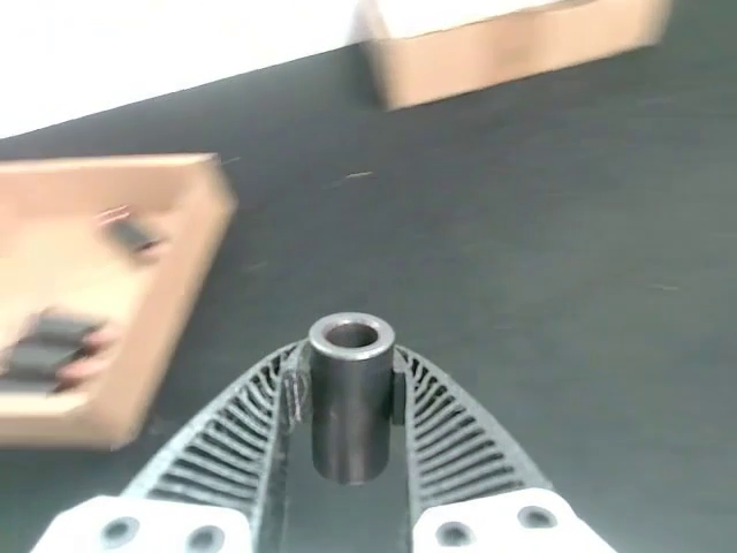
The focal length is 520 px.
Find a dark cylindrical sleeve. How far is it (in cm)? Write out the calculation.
Location: (349, 402)
Endpoints: (351, 312), (351, 484)
Apparent size = 484 - 312 = 172 px
True size ~ 4.2 cm
Depth = focal length * true size / apparent size = 520 * 4.2 / 172 = 12.7 cm
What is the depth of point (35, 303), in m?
0.33
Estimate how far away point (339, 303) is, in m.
0.29
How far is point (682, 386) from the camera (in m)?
0.23
